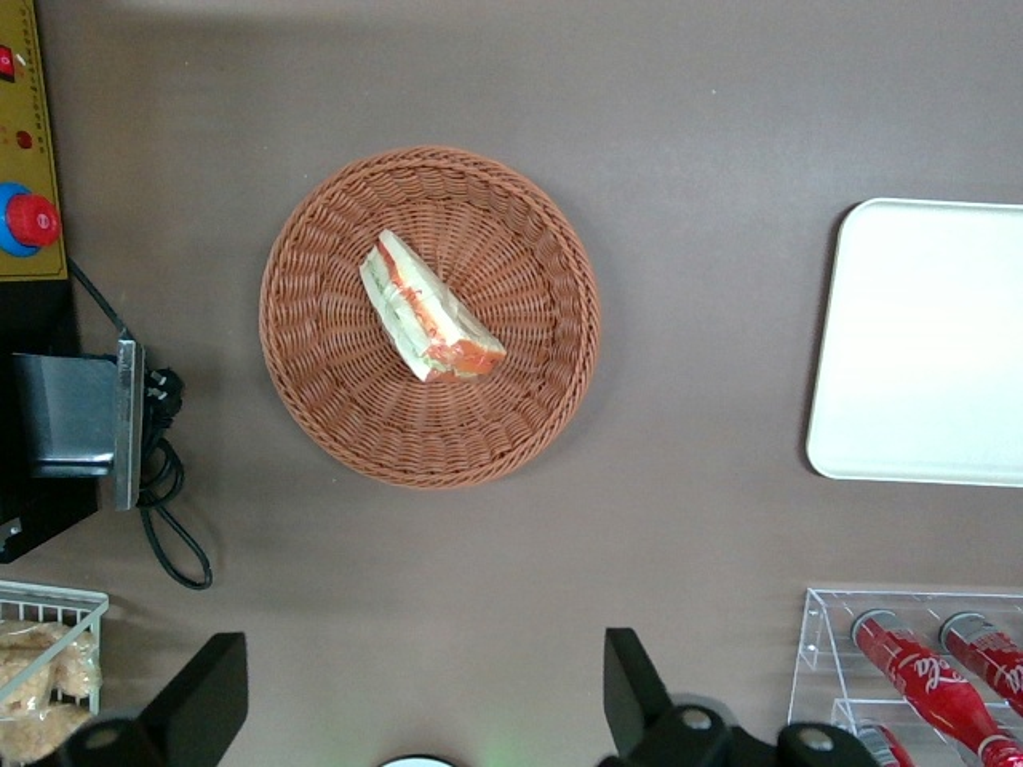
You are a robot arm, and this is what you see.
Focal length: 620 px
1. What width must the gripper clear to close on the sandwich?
0.065 meters
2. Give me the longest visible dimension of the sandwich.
0.145 meters
